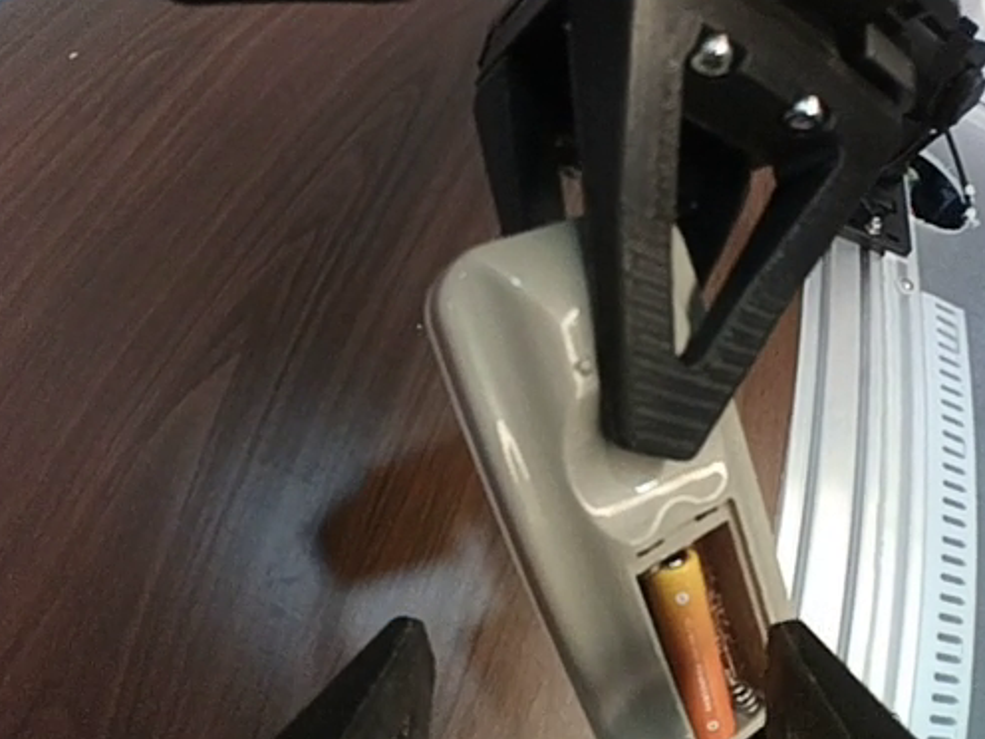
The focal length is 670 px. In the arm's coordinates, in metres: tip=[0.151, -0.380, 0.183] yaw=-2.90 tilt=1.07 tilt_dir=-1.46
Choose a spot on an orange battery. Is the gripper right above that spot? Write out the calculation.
Orange battery: at (678, 596)
Spot straight below the gripper: (584, 661)
Error right in the picture ≈ 0.015 m
Error up in the picture ≈ 0.012 m
Picture right, in the arm's axes = (cos(yaw), sin(yaw)) = (cos(-2.90), sin(-2.90)) = (-0.971, -0.239)
Picture up, in the arm's axes = (-sin(yaw), cos(yaw)) = (0.239, -0.971)
Move = error right × picture right + error up × picture up = 0.015 × (-0.971, -0.239) + 0.012 × (0.239, -0.971) = (-0.012, -0.015) m
Goal = tip + move = (0.151, -0.380) + (-0.012, -0.015) = (0.139, -0.395) m
Distance to move = √((-0.012)² + (-0.015)²) = 0.019 m
Lined up (within 0.02 m)? 0.019 < 0.02, so yes
